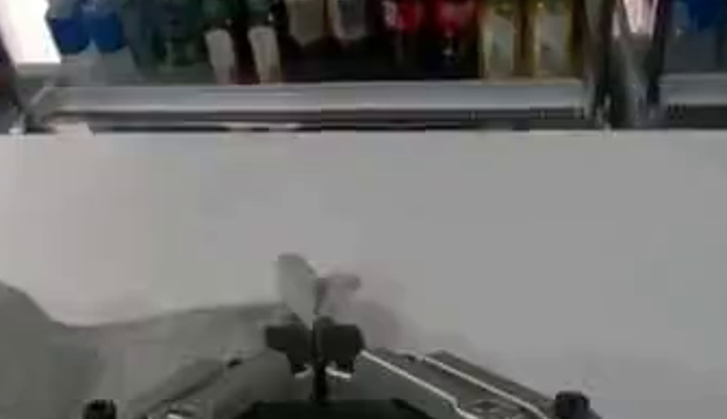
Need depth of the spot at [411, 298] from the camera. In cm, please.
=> 23.6
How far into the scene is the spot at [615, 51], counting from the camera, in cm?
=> 98.5
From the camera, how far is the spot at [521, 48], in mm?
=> 1068
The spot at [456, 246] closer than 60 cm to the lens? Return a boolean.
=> True
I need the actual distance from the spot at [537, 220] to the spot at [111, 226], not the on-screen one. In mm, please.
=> 164
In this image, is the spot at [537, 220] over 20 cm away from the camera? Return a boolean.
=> True
